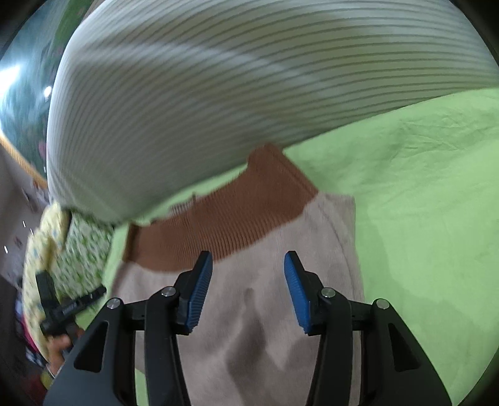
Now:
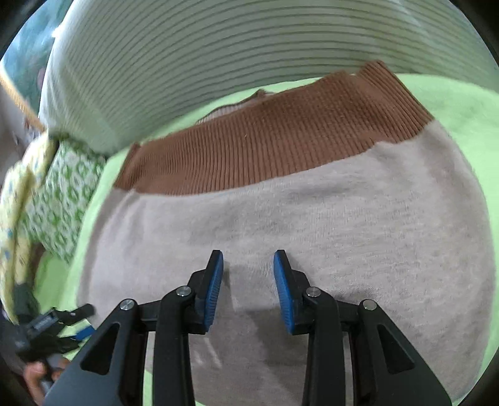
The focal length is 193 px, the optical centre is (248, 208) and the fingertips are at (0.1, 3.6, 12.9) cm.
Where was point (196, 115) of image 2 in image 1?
[165, 205]
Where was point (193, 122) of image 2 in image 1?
[164, 212]
